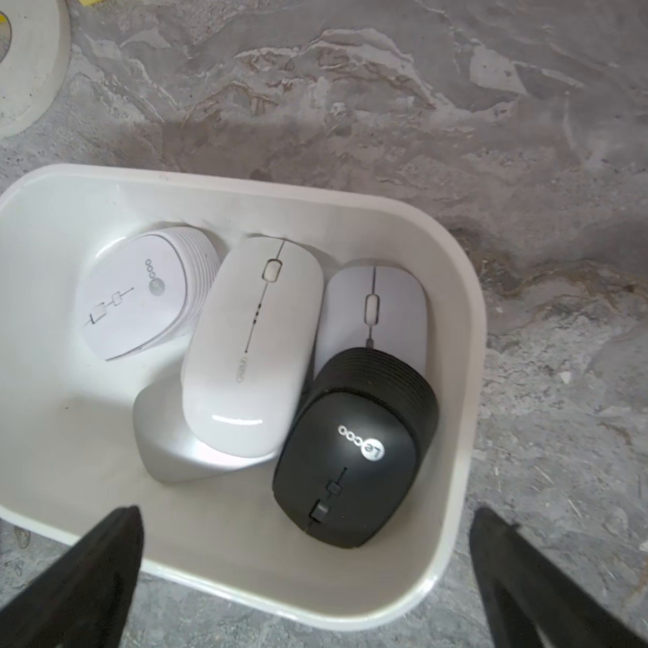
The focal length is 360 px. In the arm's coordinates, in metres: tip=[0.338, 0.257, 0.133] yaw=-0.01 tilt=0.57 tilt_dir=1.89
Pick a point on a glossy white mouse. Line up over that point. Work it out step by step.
Glossy white mouse: pixel (250, 348)
Where the gripper would land: (337, 454)
Gap right in the image ≈ -0.041 m
Gap up in the image ≈ 0.043 m
Image right, in the arm's axes = (cos(yaw), sin(yaw)) = (cos(-0.01), sin(-0.01)) = (1.000, -0.010)
Image up, in the arm's axes = (-sin(yaw), cos(yaw)) = (0.010, 1.000)
Move = gap right × image right + gap up × image up = -0.041 × (1.000, -0.010) + 0.043 × (0.010, 1.000) = (-0.041, 0.043) m
Goal = tip + move = (0.338, 0.257) + (-0.041, 0.043) = (0.297, 0.300) m
Distance to move = √((-0.041)² + 0.043²) = 0.059 m
Already lined up (within 0.02 m)? 0.059 ≥ 0.02, so no
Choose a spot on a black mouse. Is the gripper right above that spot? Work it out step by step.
Black mouse: pixel (355, 450)
Where the gripper would land: (337, 454)
Gap right in the image ≈ 0.008 m
Gap up in the image ≈ 0.003 m
Image right, in the arm's axes = (cos(yaw), sin(yaw)) = (cos(-0.01), sin(-0.01)) = (1.000, -0.010)
Image up, in the arm's axes = (-sin(yaw), cos(yaw)) = (0.010, 1.000)
Move = gap right × image right + gap up × image up = 0.008 × (1.000, -0.010) + 0.003 × (0.010, 1.000) = (0.008, 0.003) m
Goal = tip + move = (0.338, 0.257) + (0.008, 0.003) = (0.346, 0.260) m
Distance to move = √(0.008² + 0.003²) = 0.009 m
Lined up (within 0.02 m)? 0.009 < 0.02, so yes
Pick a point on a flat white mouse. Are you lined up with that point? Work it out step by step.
Flat white mouse: pixel (140, 292)
Where the gripper would land: (337, 454)
Gap right in the image ≈ -0.117 m
Gap up in the image ≈ 0.072 m
Image right, in the arm's axes = (cos(yaw), sin(yaw)) = (cos(-0.01), sin(-0.01)) = (1.000, -0.010)
Image up, in the arm's axes = (-sin(yaw), cos(yaw)) = (0.010, 1.000)
Move = gap right × image right + gap up × image up = -0.117 × (1.000, -0.010) + 0.072 × (0.010, 1.000) = (-0.116, 0.073) m
Goal = tip + move = (0.338, 0.257) + (-0.116, 0.073) = (0.222, 0.330) m
Distance to move = √((-0.116)² + 0.073²) = 0.137 m
Lined up (within 0.02 m)? 0.137 ≥ 0.02, so no
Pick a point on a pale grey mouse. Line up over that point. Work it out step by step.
Pale grey mouse: pixel (373, 304)
Where the gripper would land: (337, 454)
Gap right in the image ≈ 0.015 m
Gap up in the image ≈ 0.065 m
Image right, in the arm's axes = (cos(yaw), sin(yaw)) = (cos(-0.01), sin(-0.01)) = (1.000, -0.010)
Image up, in the arm's axes = (-sin(yaw), cos(yaw)) = (0.010, 1.000)
Move = gap right × image right + gap up × image up = 0.015 × (1.000, -0.010) + 0.065 × (0.010, 1.000) = (0.016, 0.065) m
Goal = tip + move = (0.338, 0.257) + (0.016, 0.065) = (0.354, 0.322) m
Distance to move = √(0.016² + 0.065²) = 0.067 m
Already lined up (within 0.02 m)? 0.067 ≥ 0.02, so no
